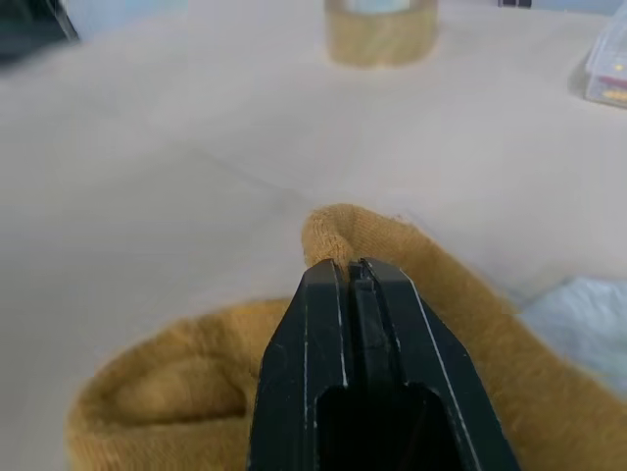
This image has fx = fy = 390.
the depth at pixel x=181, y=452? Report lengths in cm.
7.7 cm
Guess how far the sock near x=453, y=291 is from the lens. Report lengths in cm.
10.9 cm
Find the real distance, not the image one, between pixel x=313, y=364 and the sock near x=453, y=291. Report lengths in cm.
6.3 cm
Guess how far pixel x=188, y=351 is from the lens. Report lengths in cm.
10.7 cm
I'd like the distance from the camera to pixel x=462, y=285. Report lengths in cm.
11.1 cm
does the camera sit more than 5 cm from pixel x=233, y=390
yes
